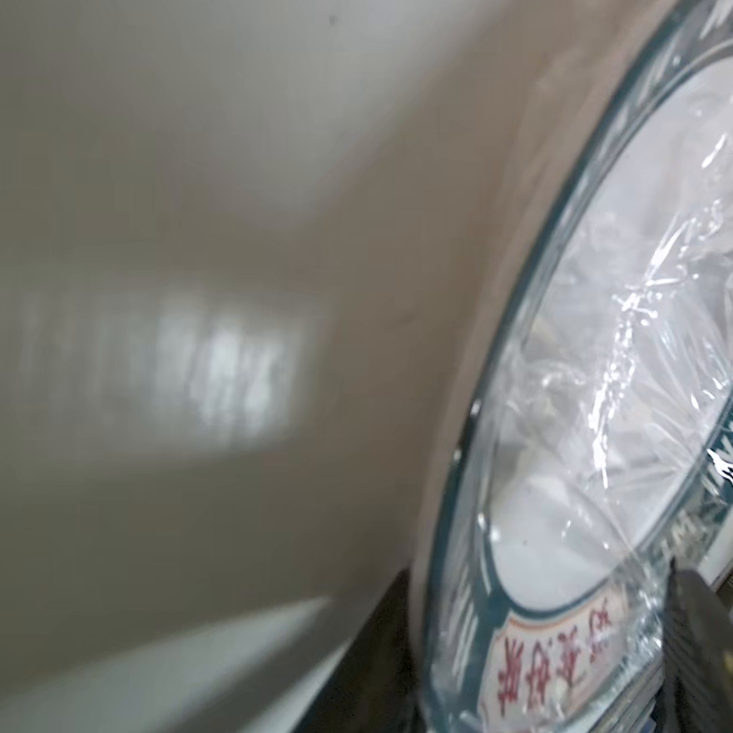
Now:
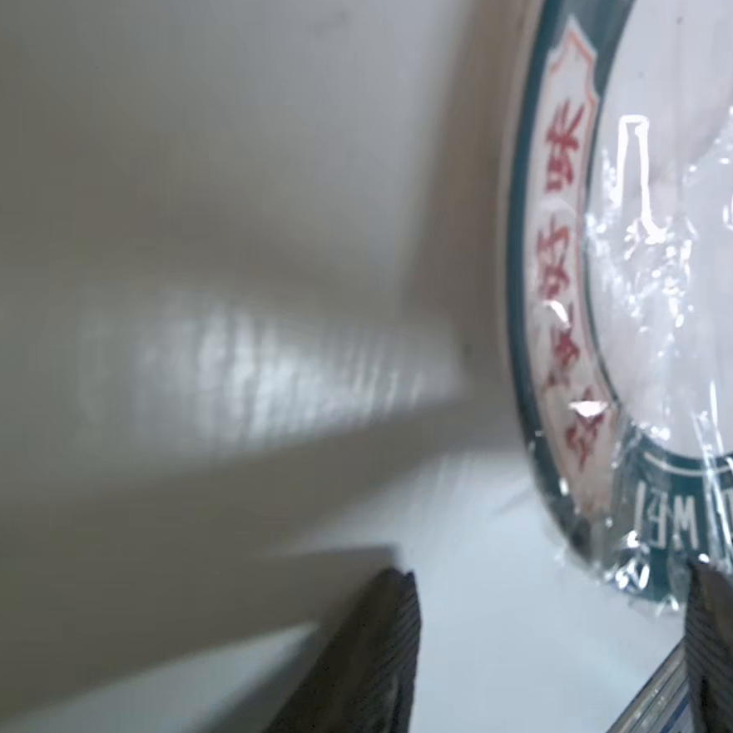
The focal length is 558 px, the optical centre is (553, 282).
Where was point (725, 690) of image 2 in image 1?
on the gripper
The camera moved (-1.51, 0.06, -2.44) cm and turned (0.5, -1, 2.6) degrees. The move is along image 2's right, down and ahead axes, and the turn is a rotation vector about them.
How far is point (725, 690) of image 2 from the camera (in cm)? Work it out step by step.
Same point in image 1: it moves with the camera, so can't triangulate
Depth ≈ 7.5 cm
